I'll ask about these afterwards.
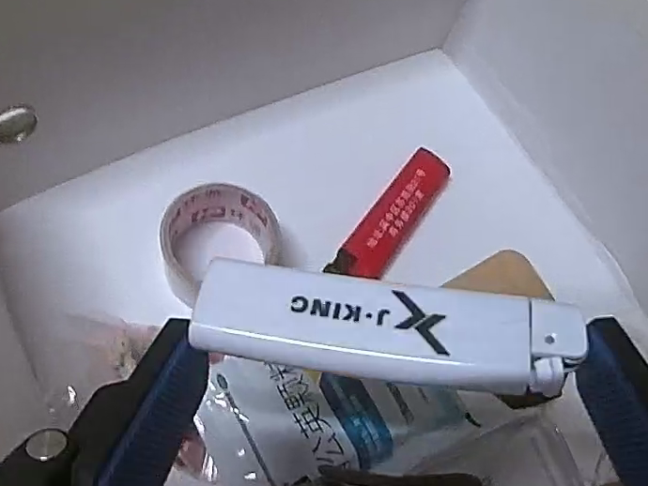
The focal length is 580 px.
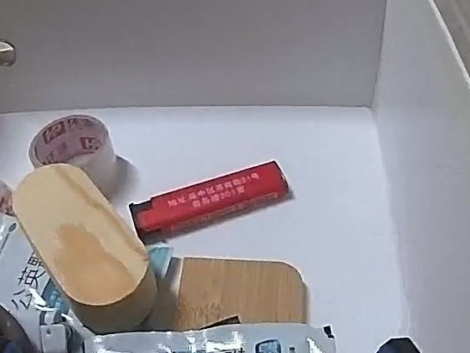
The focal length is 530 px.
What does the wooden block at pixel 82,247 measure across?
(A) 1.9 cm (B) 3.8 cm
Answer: B
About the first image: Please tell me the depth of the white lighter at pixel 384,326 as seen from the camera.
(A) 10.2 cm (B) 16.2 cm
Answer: A
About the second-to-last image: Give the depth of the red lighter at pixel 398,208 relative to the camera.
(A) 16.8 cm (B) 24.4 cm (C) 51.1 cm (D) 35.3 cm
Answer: B
